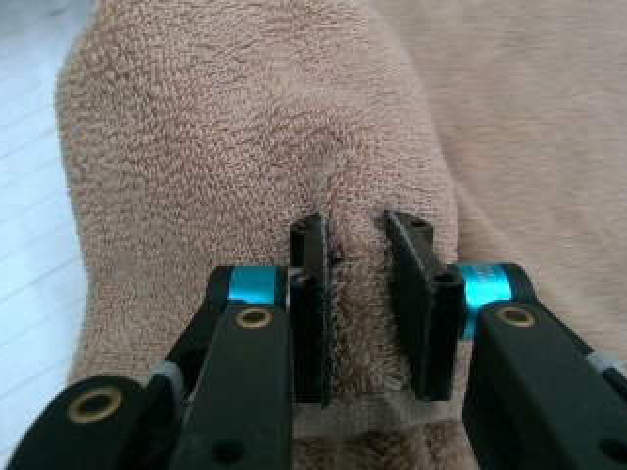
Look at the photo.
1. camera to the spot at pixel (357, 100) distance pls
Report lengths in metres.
0.121
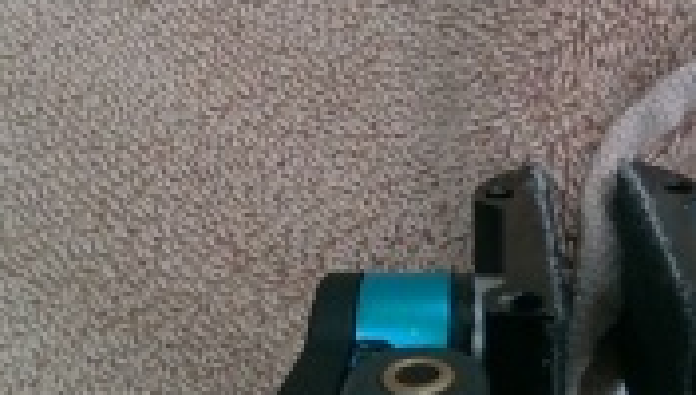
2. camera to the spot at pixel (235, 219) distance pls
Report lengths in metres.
0.114
